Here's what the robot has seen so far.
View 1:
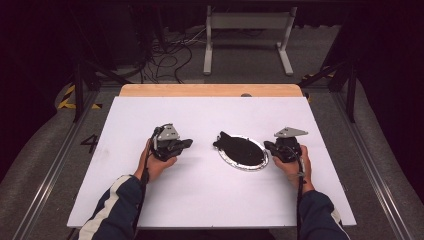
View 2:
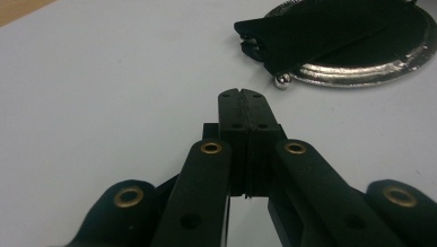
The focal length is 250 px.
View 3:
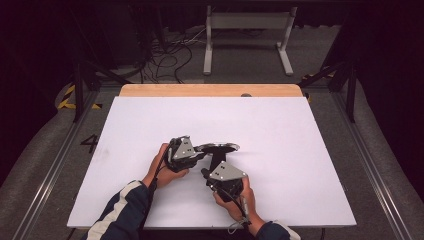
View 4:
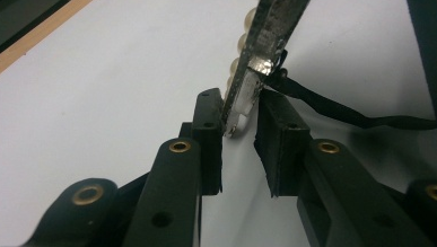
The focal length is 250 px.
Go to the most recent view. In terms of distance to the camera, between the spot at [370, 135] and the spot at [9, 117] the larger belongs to the spot at [9, 117].
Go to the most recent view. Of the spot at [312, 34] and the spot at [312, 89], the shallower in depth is the spot at [312, 89].
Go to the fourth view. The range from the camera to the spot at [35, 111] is 8.2 inches.
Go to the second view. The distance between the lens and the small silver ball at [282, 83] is 7.0 inches.
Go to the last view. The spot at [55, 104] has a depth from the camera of 8.2 inches.
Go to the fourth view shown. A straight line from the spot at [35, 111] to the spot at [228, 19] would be 7.4 inches long.
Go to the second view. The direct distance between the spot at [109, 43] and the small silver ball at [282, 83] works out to 6.1 inches.
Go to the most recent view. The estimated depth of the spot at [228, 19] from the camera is 8.9 inches.
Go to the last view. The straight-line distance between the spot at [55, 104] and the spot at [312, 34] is 8.7 inches.
